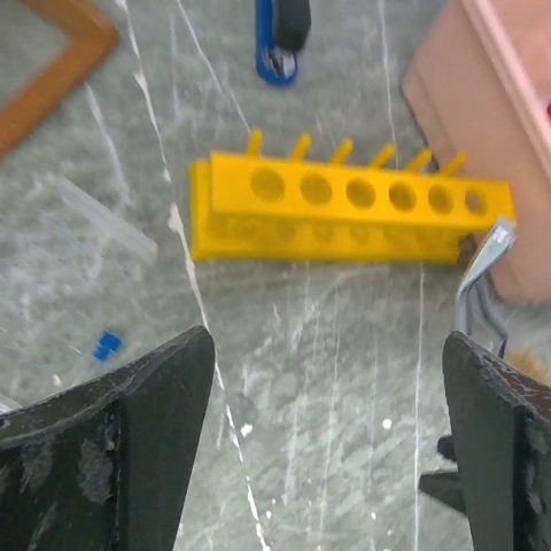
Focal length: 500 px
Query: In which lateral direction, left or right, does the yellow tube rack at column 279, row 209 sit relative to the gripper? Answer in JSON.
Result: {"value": "left"}
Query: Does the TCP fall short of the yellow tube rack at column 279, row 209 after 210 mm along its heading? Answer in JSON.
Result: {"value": false}
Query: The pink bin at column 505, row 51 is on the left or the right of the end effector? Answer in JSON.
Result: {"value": "right"}
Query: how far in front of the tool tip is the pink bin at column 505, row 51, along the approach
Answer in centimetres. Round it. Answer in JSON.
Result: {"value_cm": 26}
